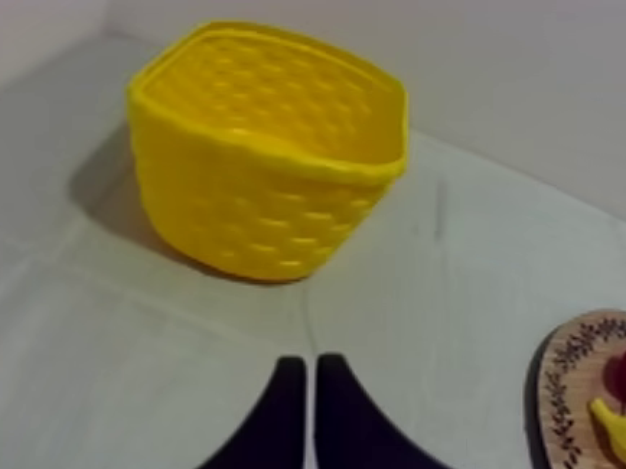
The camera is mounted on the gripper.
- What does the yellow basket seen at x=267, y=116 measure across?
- 17.4 centimetres
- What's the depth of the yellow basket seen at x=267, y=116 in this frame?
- 54.5 centimetres
